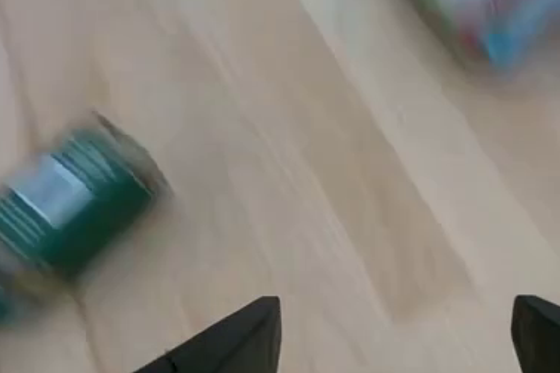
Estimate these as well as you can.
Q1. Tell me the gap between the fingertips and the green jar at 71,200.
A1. 0.185 metres

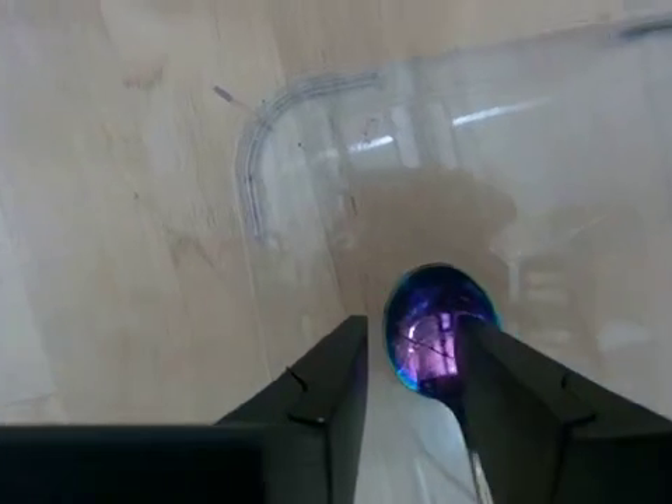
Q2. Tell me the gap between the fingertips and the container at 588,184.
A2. 0.065 metres

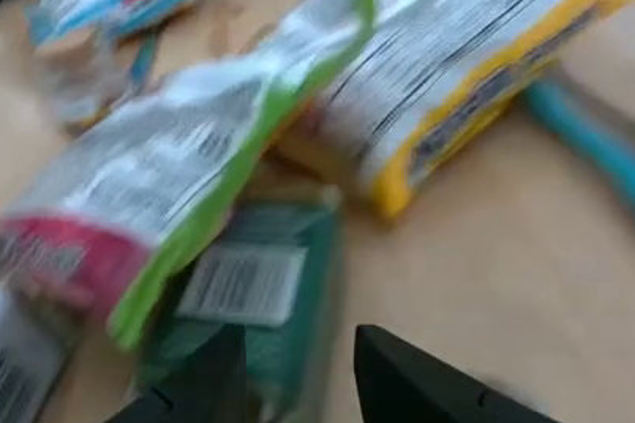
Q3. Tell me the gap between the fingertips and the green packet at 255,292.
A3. 0.025 metres

